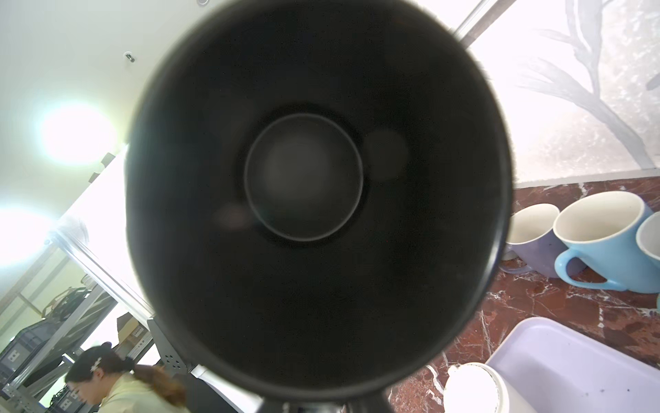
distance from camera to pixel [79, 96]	1.65m
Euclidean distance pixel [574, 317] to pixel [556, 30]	0.42m
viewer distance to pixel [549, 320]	0.34m
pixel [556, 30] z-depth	0.37m
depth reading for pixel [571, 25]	0.36m
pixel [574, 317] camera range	0.33m
